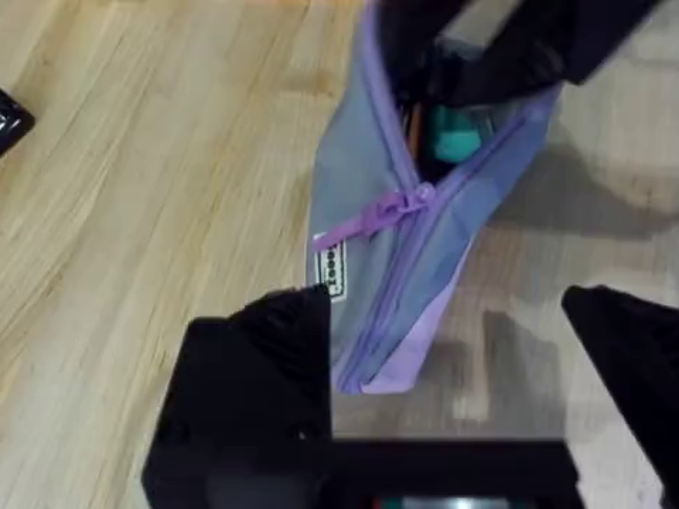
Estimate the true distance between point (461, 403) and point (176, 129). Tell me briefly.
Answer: The distance is about 25.8cm.
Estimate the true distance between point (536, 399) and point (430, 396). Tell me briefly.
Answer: The distance is about 6.2cm.
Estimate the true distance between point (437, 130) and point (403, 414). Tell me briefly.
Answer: The distance is about 16.9cm.
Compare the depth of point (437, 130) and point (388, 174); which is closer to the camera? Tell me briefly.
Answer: Point (388, 174) is closer to the camera.
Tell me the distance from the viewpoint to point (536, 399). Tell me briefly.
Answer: I'd say 30.4cm.
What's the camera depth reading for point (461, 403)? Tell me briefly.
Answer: Around 30.3cm.
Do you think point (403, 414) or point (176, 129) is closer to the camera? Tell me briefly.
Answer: Point (403, 414) sits closer.
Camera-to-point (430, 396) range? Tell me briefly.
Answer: Somewhere near 30.4cm.
